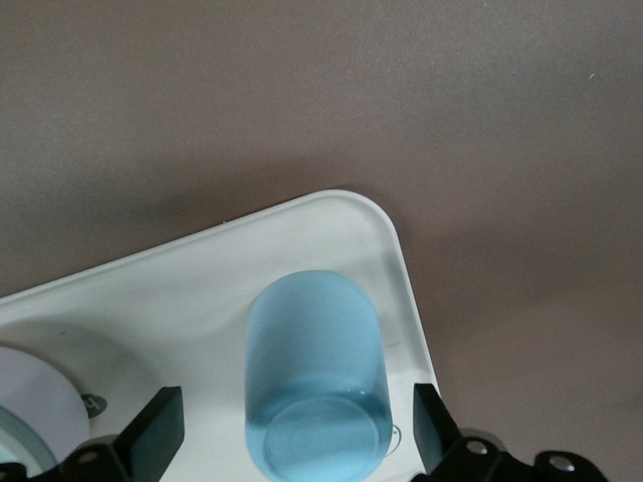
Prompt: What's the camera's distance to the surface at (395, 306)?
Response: 8.8 inches

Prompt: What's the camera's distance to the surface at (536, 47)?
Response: 7.5 inches

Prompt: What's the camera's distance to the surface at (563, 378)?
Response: 9.9 inches

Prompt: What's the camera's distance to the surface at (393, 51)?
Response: 7.3 inches

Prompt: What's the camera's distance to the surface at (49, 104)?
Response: 7.1 inches

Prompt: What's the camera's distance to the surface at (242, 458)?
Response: 9.6 inches

